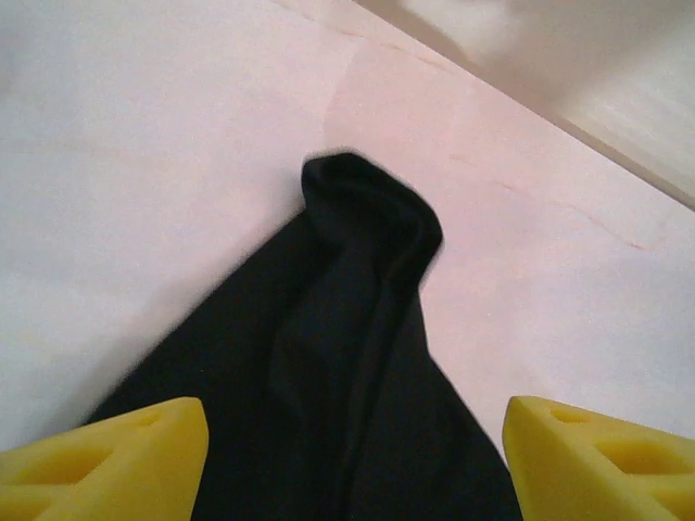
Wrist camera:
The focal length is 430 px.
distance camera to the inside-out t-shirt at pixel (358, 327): 18.4 centimeters
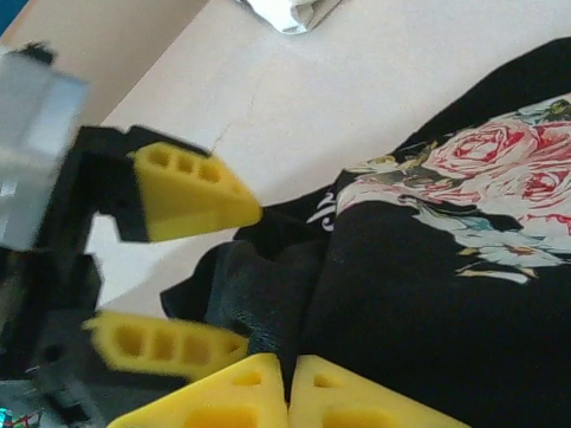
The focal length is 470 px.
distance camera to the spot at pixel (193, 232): 23.4 centimeters
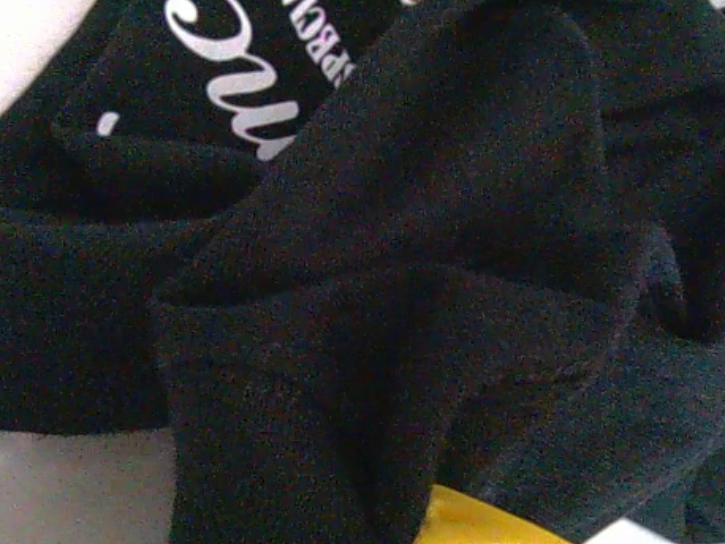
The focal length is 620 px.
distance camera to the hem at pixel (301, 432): 7.3 centimeters
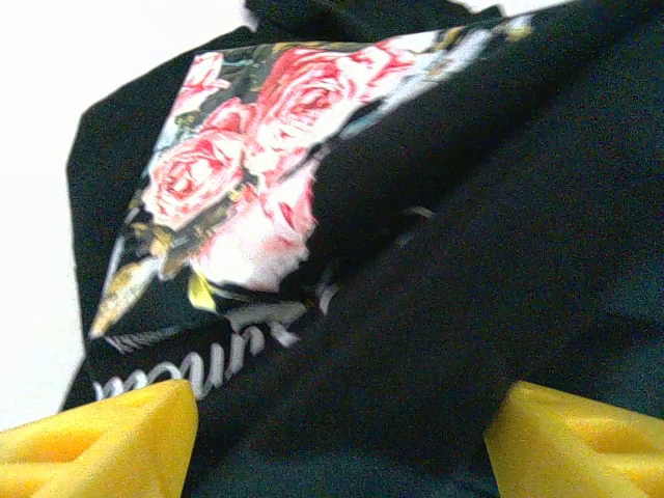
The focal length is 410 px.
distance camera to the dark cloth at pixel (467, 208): 9.0 centimeters
